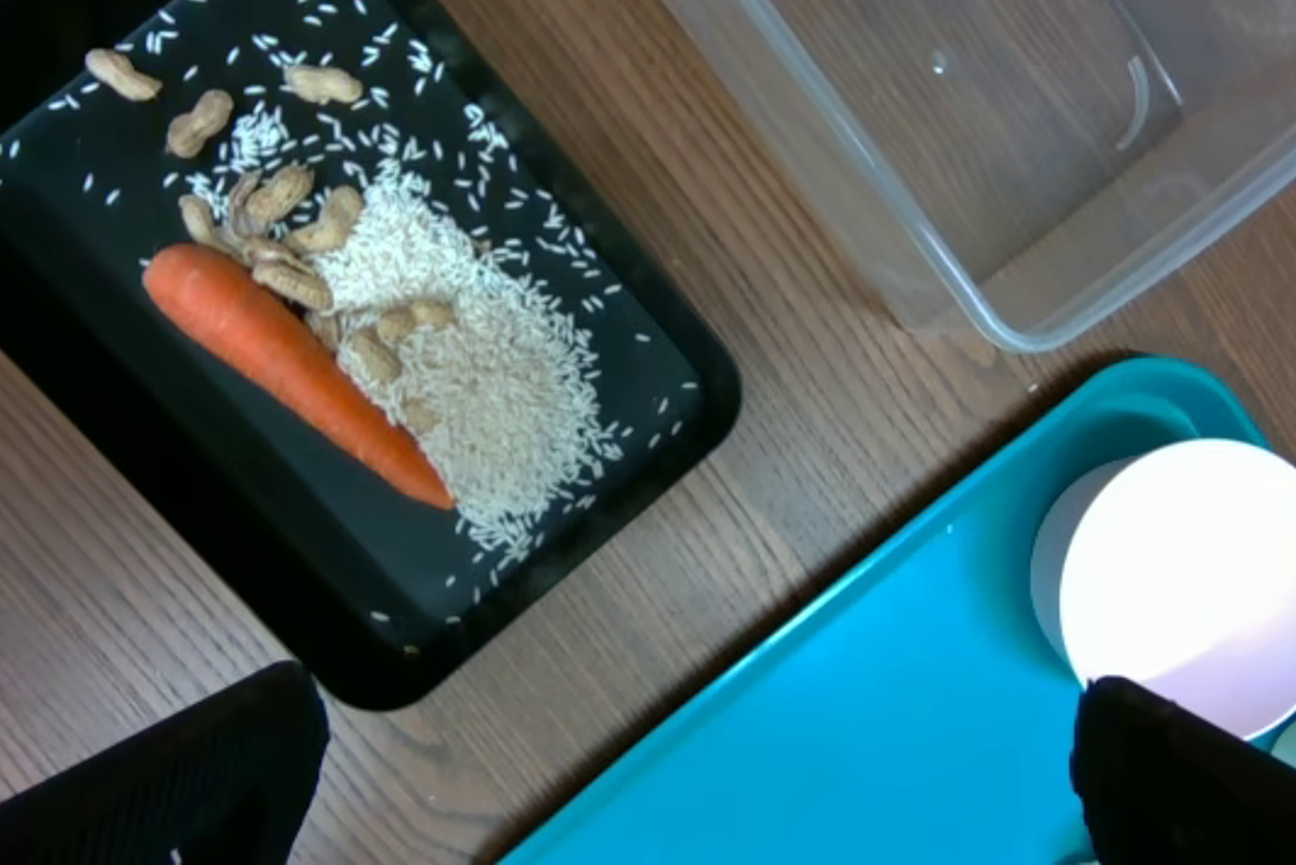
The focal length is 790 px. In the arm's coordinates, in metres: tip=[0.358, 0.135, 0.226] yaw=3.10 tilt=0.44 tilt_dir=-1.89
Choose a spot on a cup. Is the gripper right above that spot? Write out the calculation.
Cup: at (1190, 561)
Going straight down, the gripper lands at: (626, 492)
Gap right in the picture ≈ 0.236 m
Gap up in the picture ≈ -0.029 m
Picture right, in the arm's axes = (cos(yaw), sin(yaw)) = (cos(3.10), sin(3.10)) = (-0.999, 0.042)
Picture up, in the arm's axes = (-sin(yaw), cos(yaw)) = (-0.042, -0.999)
Move = gap right * picture right + gap up * picture up = 0.236 * (-0.999, 0.042) + (-0.029) * (-0.042, -0.999) = (-0.235, 0.039) m
Goal = tip + move = (0.358, 0.135) + (-0.235, 0.039) = (0.123, 0.174) m
Length of the move = sqrt((-0.235)^2 + 0.039^2) = 0.238 m
Lined up (within 0.02 m)? 0.238 >= 0.02, so no
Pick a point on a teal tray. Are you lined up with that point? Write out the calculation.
Teal tray: at (870, 746)
Going straight down, the gripper lands at: (626, 492)
Gap right in the picture ≈ 0.104 m
Gap up in the picture ≈ -0.110 m
Picture right, in the arm's axes = (cos(yaw), sin(yaw)) = (cos(3.10), sin(3.10)) = (-0.999, 0.042)
Picture up, in the arm's axes = (-sin(yaw), cos(yaw)) = (-0.042, -0.999)
Move = gap right * picture right + gap up * picture up = 0.104 * (-0.999, 0.042) + (-0.110) * (-0.042, -0.999) = (-0.099, 0.114) m
Goal = tip + move = (0.358, 0.135) + (-0.099, 0.114) = (0.259, 0.249) m
Length of the move = sqrt((-0.099)^2 + 0.114^2) = 0.151 m
Lined up (within 0.02 m)? 0.151 >= 0.02, so no
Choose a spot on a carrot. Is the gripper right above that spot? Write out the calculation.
Carrot: at (225, 313)
Going straight down, the gripper lands at: (626, 492)
Gap right in the picture ≈ -0.144 m
Gap up in the picture ≈ 0.066 m
Picture right, in the arm's axes = (cos(yaw), sin(yaw)) = (cos(3.10), sin(3.10)) = (-0.999, 0.042)
Picture up, in the arm's axes = (-sin(yaw), cos(yaw)) = (-0.042, -0.999)
Move = gap right * picture right + gap up * picture up = -0.144 * (-0.999, 0.042) + 0.066 * (-0.042, -0.999) = (0.141, -0.072) m
Goal = tip + move = (0.358, 0.135) + (0.141, -0.072) = (0.499, 0.063) m
Length of the move = sqrt(0.141^2 + (-0.072)^2) = 0.158 m
Lined up (within 0.02 m)? 0.158 >= 0.02, so no
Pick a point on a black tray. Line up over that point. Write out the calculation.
Black tray: at (305, 559)
Going straight down, the gripper lands at: (626, 492)
Gap right in the picture ≈ -0.125 m
Gap up in the picture ≈ -0.026 m
Picture right, in the arm's axes = (cos(yaw), sin(yaw)) = (cos(3.10), sin(3.10)) = (-0.999, 0.042)
Picture up, in the arm's axes = (-sin(yaw), cos(yaw)) = (-0.042, -0.999)
Move = gap right * picture right + gap up * picture up = -0.125 * (-0.999, 0.042) + (-0.026) * (-0.042, -0.999) = (0.126, 0.021) m
Goal = tip + move = (0.358, 0.135) + (0.126, 0.021) = (0.484, 0.156) m
Length of the move = sqrt(0.126^2 + 0.021^2) = 0.128 m
Lined up to begin with (within 0.02 m)? 0.128 >= 0.02, so no
